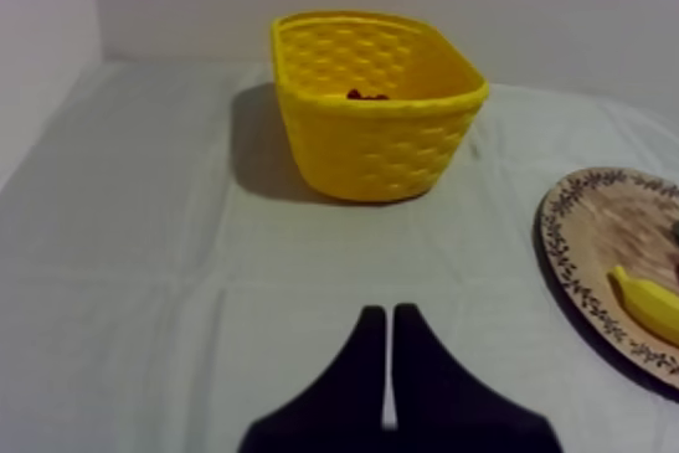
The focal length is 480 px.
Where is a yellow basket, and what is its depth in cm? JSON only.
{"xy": [373, 147], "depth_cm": 39.0}
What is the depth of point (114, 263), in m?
0.350
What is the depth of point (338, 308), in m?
0.354
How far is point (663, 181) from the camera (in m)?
0.540
